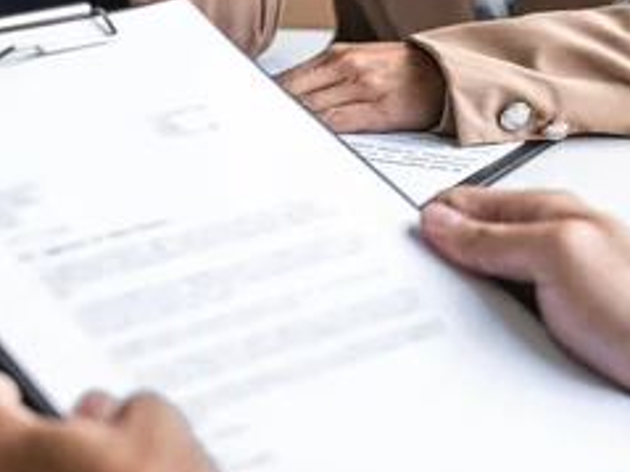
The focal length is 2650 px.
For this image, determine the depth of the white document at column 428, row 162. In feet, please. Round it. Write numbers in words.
Five feet.
